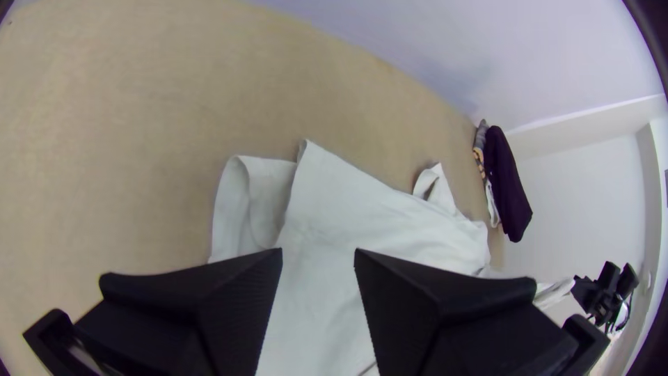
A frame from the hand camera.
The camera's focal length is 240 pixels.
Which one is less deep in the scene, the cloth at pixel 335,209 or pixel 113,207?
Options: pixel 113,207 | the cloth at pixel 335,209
pixel 113,207
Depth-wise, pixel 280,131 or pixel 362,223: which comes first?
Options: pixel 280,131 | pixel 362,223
pixel 280,131
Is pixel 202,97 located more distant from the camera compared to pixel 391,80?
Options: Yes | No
No
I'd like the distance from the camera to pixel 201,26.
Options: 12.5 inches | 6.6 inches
6.6 inches
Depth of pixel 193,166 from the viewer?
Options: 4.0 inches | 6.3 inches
6.3 inches
